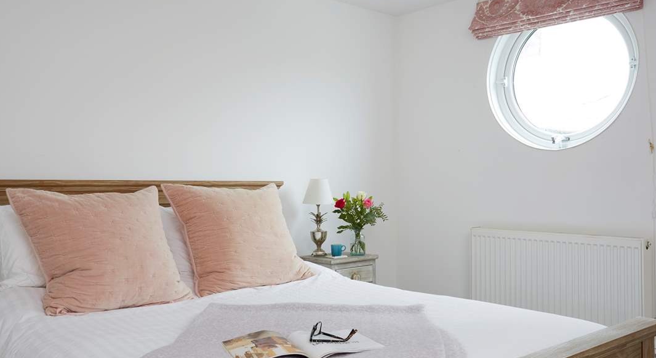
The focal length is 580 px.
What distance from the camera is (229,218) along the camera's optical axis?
260cm

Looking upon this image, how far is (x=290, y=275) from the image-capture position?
268cm

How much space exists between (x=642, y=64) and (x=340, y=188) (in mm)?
1898

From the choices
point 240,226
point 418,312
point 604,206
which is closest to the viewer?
point 418,312

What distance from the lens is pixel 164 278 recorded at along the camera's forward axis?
227 cm

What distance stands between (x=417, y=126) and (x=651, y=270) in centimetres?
174

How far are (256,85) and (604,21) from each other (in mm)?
2023

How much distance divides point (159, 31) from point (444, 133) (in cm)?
195

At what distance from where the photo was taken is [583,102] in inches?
134

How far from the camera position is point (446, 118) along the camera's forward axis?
393 centimetres

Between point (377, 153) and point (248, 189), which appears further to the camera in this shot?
point (377, 153)

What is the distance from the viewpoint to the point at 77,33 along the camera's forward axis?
2789mm

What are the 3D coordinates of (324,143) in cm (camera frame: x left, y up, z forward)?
(3, 23, 382)

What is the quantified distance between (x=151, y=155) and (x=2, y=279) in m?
0.98

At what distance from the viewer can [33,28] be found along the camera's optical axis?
266 cm

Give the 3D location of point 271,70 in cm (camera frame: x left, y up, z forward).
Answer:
(35, 66, 355)

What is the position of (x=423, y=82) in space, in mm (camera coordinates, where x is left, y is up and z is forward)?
(-667, 671, 4070)

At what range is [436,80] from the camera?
3.99 m

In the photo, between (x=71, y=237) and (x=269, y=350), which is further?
(x=71, y=237)

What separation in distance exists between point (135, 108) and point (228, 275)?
1075mm

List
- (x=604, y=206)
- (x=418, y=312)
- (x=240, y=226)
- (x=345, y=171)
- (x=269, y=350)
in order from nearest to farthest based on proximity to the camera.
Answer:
(x=269, y=350)
(x=418, y=312)
(x=240, y=226)
(x=604, y=206)
(x=345, y=171)

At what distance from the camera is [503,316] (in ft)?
6.59

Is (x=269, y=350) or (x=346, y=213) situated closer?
(x=269, y=350)
